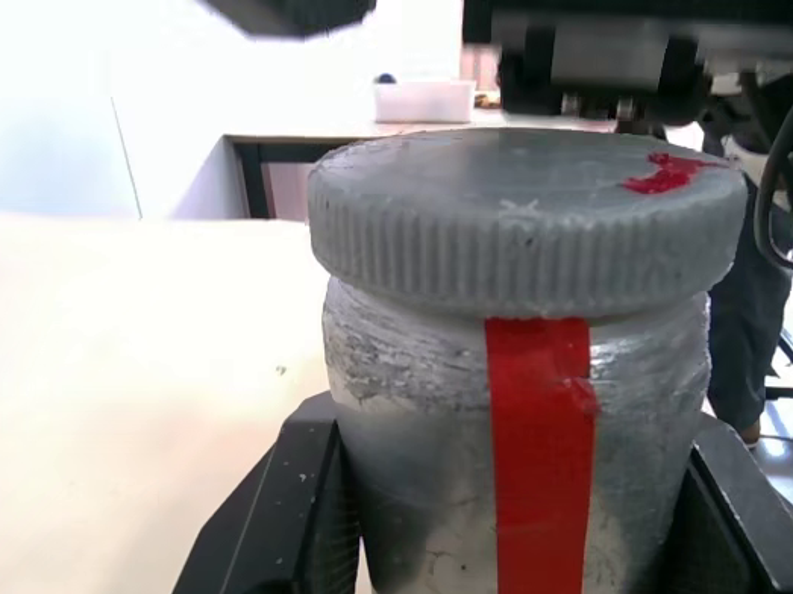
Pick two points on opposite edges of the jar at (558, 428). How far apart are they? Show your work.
Actual size ~ 4.1 cm
Endpoints: (340, 428), (695, 428)
Size in the image = 695 - 340 = 355 px
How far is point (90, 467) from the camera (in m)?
0.286
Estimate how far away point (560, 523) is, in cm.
6.3
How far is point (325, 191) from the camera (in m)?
0.061
